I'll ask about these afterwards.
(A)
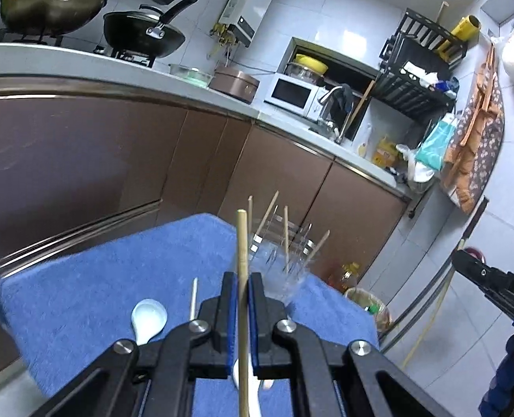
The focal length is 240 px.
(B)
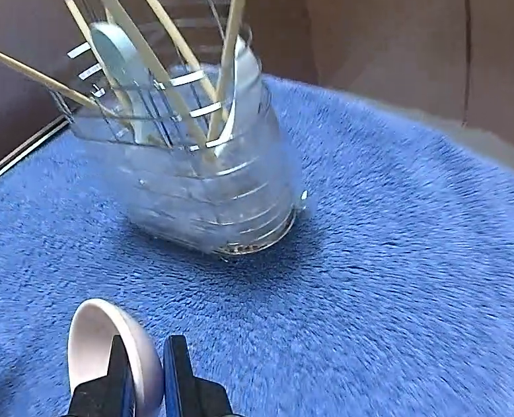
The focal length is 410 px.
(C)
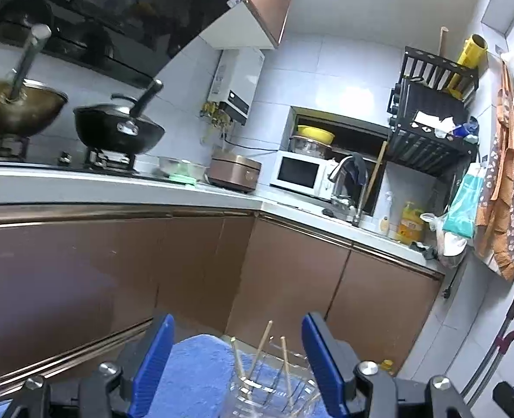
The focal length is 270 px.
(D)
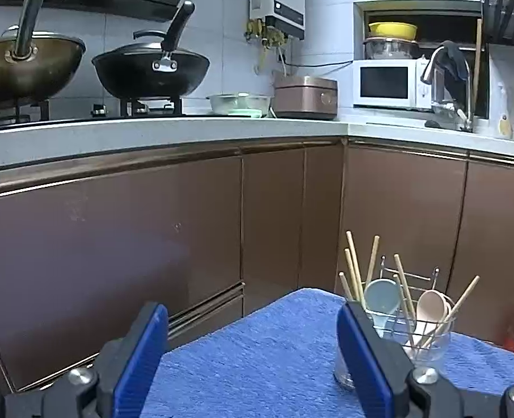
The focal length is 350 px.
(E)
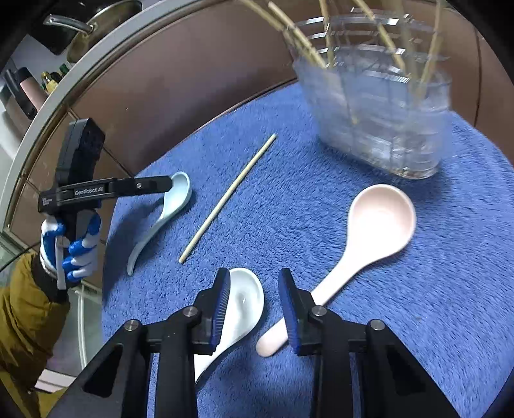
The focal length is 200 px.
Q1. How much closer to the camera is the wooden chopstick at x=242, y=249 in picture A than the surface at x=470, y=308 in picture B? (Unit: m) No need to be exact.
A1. 0.09

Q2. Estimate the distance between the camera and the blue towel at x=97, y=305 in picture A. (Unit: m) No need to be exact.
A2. 0.29

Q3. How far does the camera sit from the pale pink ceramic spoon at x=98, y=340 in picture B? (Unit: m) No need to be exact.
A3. 0.12

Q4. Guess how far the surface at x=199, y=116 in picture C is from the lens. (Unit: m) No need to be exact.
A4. 1.53

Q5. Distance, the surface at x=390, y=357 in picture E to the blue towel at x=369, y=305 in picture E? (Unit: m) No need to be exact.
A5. 0.07

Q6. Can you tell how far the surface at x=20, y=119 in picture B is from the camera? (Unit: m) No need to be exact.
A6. 0.54

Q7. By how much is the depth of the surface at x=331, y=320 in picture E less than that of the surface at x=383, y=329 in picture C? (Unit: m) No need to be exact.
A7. 0.93

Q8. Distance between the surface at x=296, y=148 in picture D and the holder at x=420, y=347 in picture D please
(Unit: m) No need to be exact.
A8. 0.68

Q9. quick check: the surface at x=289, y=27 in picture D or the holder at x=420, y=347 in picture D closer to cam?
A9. holder at x=420, y=347 in picture D

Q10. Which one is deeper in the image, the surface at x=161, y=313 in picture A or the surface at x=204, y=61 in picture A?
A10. surface at x=204, y=61 in picture A

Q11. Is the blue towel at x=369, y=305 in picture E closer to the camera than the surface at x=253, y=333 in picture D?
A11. yes

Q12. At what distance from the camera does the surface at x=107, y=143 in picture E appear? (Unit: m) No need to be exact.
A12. 0.37

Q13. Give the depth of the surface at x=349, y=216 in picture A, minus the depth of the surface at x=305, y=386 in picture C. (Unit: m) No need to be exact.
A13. 0.83

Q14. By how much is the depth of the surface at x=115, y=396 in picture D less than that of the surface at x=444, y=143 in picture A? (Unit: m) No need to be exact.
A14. 0.70

